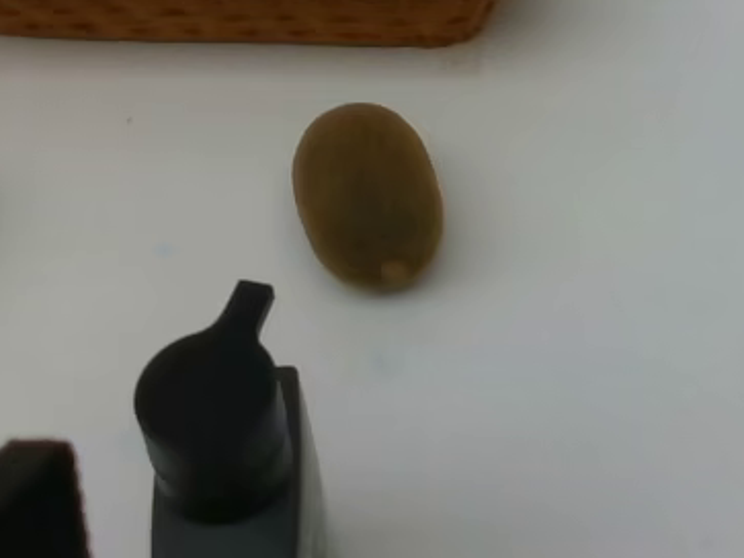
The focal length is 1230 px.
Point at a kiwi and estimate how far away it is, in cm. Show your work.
Pixel: (365, 195)
Endpoints: (303, 220), (435, 176)
Span in the image = √((435 - 303)² + (220 - 176)²) = 139 px
Physical span ≈ 5.2 cm
Distance = focal length · physical span / span in the image = 1230 · 5.2 / 139 = 46.0 cm
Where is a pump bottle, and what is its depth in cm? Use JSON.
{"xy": [230, 499], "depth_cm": 27.5}
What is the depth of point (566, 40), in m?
0.570
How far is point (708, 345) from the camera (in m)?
0.448
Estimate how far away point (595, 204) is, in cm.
49.7
